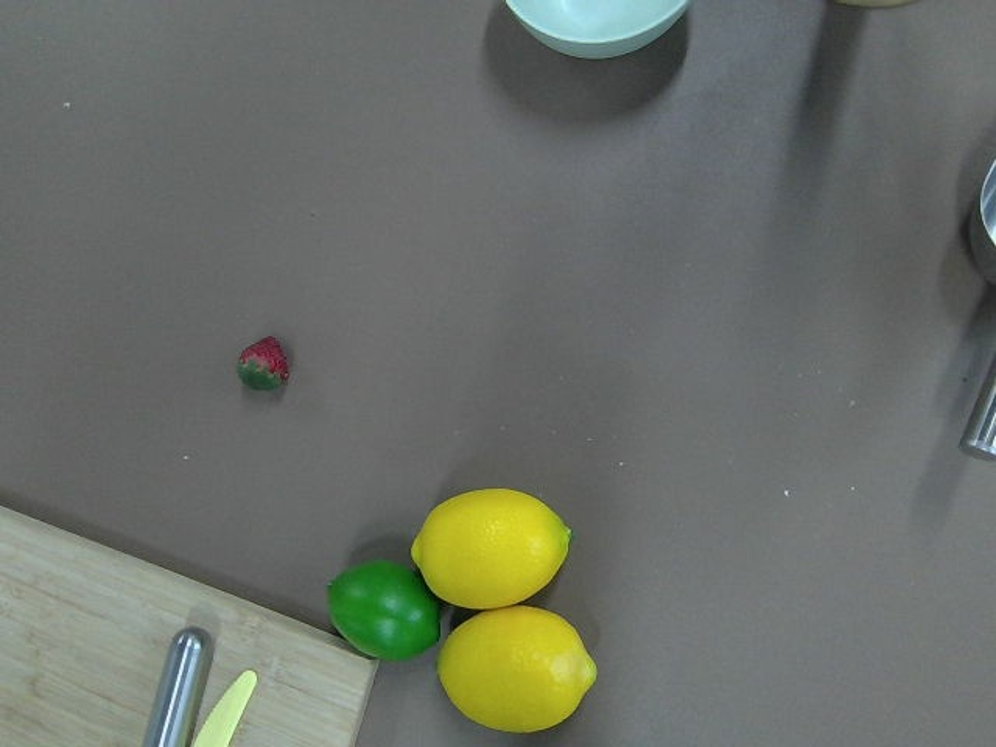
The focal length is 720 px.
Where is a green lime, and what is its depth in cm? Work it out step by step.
Location: (382, 606)
Opposite edges: (330, 610), (439, 610)
Span in the image = 439 - 330 = 109 px
Actual span ≈ 6.4 cm
Distance from the camera = focal length * actual span / span in the image = 720 * 6.4 / 109 = 42.3 cm
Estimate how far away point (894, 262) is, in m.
0.430
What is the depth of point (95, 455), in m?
0.507
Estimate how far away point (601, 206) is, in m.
0.465
